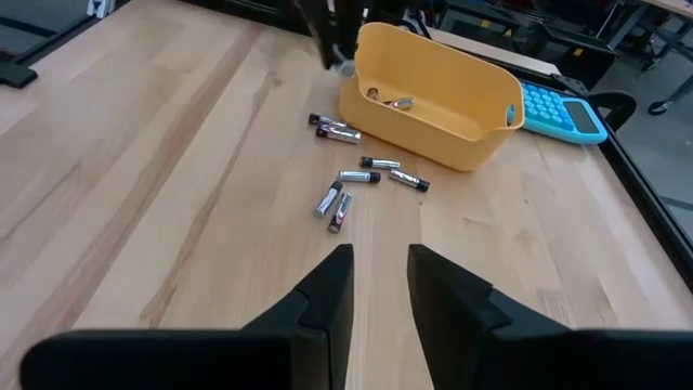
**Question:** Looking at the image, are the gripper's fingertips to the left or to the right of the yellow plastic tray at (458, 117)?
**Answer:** Left.

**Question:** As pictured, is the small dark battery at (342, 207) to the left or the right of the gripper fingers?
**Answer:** Left.

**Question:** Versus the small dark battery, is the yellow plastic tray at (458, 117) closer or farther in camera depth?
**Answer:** Farther.

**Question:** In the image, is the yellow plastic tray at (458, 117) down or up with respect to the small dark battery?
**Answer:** Up.

